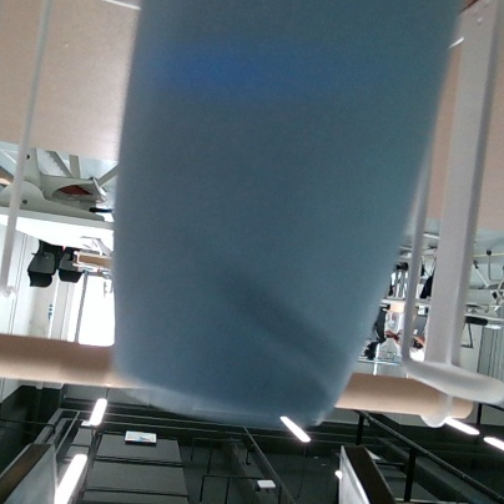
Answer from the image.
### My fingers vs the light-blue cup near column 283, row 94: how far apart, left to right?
0.9 in right.

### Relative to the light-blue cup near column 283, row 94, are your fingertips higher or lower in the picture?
Lower.

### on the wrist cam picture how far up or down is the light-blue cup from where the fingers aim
4.2 in up.

